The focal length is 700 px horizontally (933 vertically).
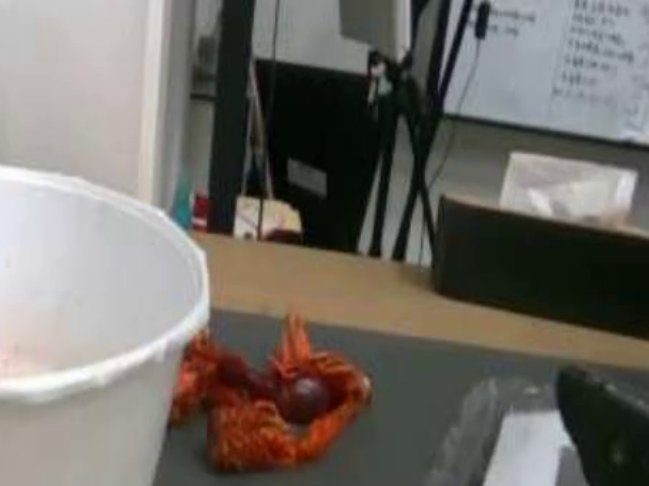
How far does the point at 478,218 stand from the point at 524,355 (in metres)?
0.142

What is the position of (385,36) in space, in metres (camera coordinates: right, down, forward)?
(0.107, -0.285, 1.386)

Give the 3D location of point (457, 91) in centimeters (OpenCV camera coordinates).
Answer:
(45.2, -39.0, 264.6)

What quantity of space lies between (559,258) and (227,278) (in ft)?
1.094

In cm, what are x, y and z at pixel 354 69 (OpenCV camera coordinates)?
(9.8, -47.9, 274.4)

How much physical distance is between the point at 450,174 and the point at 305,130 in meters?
0.571

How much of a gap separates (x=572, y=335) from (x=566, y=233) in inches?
3.04

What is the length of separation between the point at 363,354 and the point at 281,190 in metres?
2.167

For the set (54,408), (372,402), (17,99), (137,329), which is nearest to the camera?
(54,408)

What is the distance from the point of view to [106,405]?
9.30 inches

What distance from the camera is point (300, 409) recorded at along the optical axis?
0.436 metres

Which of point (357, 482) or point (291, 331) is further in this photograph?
point (291, 331)

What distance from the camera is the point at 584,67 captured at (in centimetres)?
271.2

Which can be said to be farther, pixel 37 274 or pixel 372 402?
pixel 372 402

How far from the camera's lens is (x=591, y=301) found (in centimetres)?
75.4

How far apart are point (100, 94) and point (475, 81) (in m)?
2.081

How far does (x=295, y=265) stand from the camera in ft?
2.550

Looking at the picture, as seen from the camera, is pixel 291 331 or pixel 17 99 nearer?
pixel 291 331

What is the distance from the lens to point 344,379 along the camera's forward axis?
452 mm

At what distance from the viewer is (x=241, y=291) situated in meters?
0.660

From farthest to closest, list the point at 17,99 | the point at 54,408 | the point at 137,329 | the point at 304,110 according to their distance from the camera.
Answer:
the point at 304,110 → the point at 17,99 → the point at 137,329 → the point at 54,408

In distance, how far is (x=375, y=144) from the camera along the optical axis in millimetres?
2740

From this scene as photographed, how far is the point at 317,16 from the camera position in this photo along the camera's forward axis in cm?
271.4
